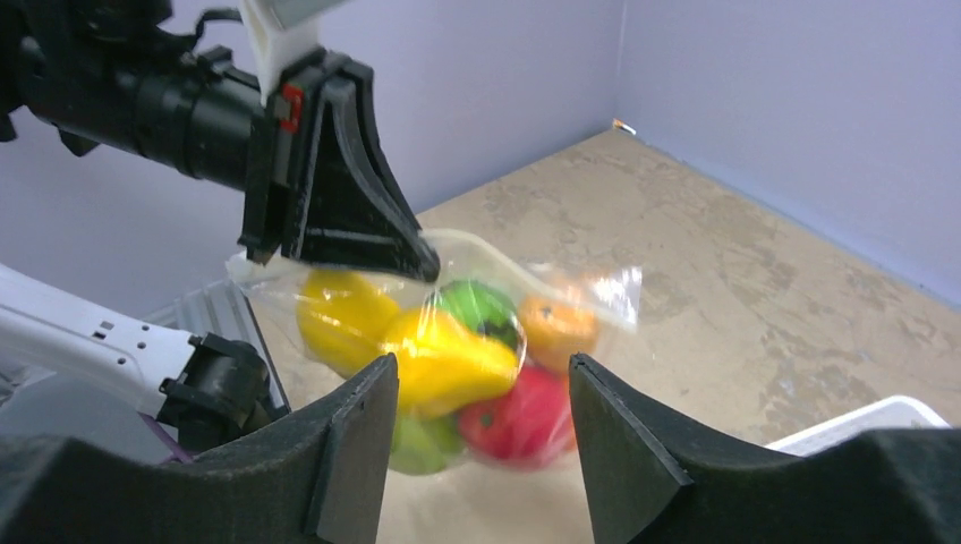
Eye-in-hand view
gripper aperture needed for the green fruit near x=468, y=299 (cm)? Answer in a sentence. Width-wise, the green fruit near x=468, y=299 comes in at 3 cm.
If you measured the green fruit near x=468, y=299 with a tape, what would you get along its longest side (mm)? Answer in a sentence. At its longest, the green fruit near x=468, y=299 measures roughly 52 mm.
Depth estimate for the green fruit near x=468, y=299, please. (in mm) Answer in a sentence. The range from the camera to the green fruit near x=468, y=299 is 298 mm.
